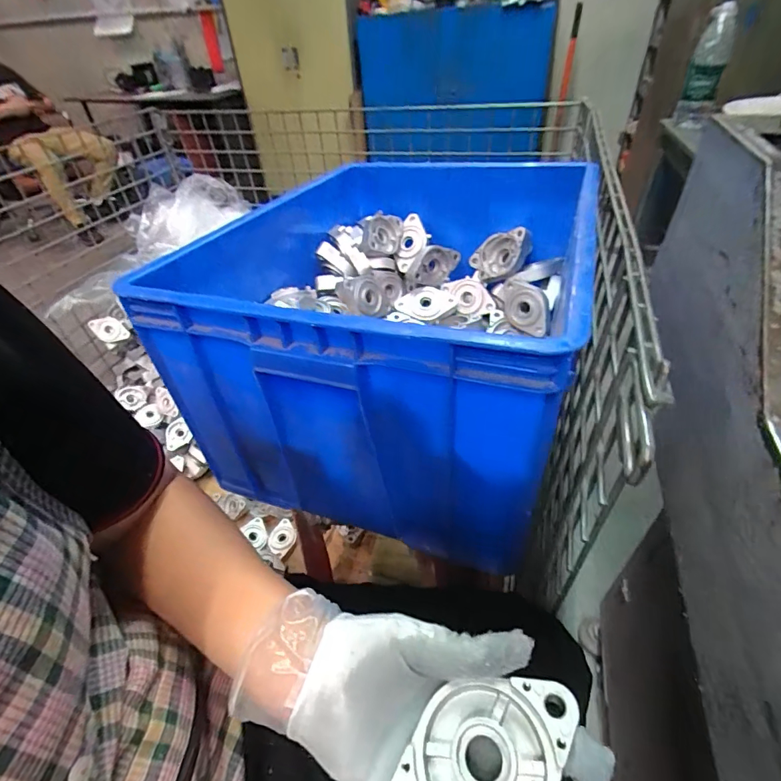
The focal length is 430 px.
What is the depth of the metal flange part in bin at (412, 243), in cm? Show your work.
Opposite edges: (417, 214), (403, 273)
True size ≈ 10.6 cm
Size in pixels = √((417 − 403)² + (273 − 214)²) = 61 px
Depth = focal length × true size ÷ size in pixels = 430 × 10.6 ÷ 61 = 74.7 cm
